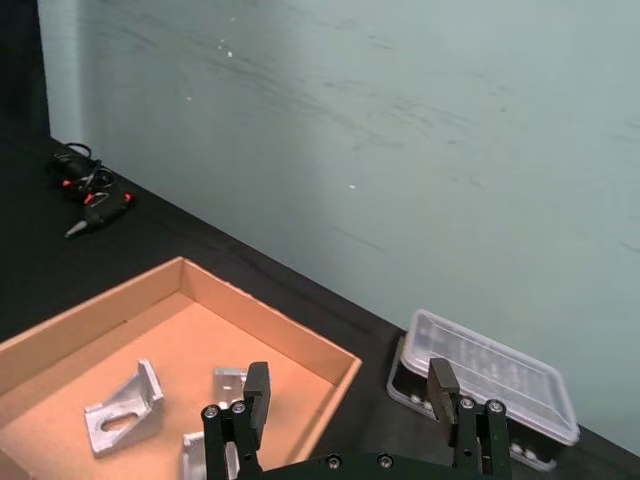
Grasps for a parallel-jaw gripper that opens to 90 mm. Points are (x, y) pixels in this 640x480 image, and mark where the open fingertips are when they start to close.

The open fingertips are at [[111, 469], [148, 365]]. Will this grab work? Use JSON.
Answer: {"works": true}

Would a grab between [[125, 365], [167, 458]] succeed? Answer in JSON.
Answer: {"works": true}

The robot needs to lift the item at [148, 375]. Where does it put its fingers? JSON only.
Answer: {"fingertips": [[115, 373], [158, 454]]}

